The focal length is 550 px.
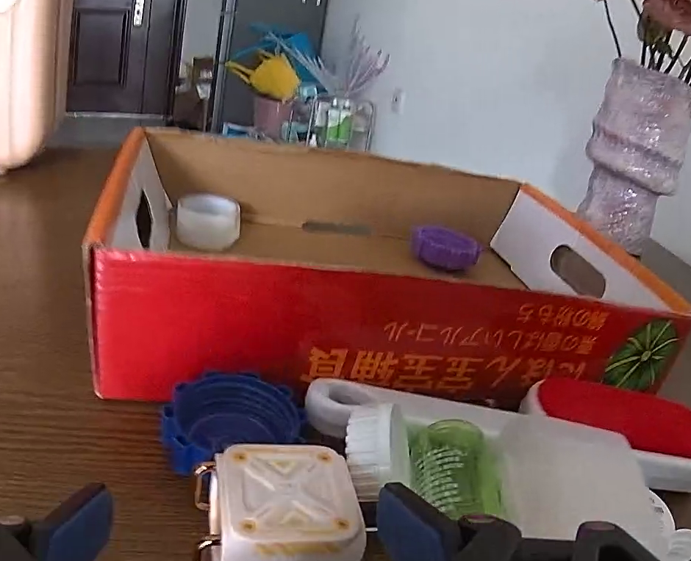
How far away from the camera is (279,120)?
2.476 meters

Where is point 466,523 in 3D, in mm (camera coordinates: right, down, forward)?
(27, 49, 105)

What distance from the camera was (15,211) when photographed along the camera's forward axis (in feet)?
1.207

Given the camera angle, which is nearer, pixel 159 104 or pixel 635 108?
pixel 635 108

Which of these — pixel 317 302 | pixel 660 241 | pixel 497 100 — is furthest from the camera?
pixel 497 100

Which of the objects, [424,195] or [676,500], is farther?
[424,195]

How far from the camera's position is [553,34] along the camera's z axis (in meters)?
1.137

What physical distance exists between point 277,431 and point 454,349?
8.9cm

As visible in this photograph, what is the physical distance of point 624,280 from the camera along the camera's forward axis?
0.343 meters

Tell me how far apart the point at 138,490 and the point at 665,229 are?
2.943 feet

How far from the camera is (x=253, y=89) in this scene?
2723 mm

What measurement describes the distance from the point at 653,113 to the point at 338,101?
155.9cm

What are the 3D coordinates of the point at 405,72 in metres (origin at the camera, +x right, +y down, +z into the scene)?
(0.237, -0.754, 1.889)

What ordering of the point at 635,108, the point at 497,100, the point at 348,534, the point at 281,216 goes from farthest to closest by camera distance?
the point at 497,100, the point at 635,108, the point at 281,216, the point at 348,534

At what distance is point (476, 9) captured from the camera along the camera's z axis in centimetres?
144.3

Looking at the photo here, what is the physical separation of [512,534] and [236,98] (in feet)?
10.068

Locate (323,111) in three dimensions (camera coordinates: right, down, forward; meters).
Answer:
(-0.067, -0.636, 2.007)

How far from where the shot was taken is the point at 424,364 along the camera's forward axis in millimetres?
240

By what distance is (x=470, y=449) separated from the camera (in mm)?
192

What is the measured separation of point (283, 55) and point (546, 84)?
1694mm

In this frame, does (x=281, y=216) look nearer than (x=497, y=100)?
Yes

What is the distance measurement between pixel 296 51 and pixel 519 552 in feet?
8.465

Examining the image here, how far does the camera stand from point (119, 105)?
4.293 meters
